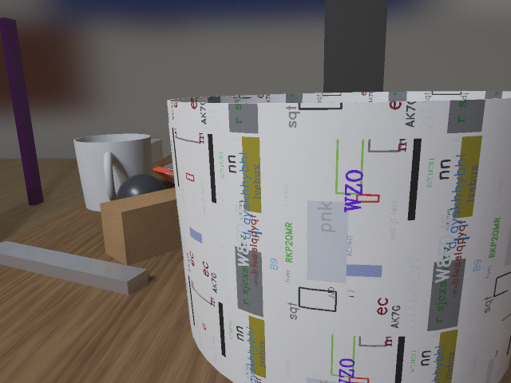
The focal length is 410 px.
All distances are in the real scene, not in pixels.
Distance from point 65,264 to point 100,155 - 19.5 centimetres
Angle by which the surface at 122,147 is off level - 88 deg
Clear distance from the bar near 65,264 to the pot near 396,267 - 4.7 centimetres
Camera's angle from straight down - 76 deg
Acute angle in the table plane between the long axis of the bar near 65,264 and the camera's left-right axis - 25 deg
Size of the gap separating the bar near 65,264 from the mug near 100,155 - 12.0 centimetres
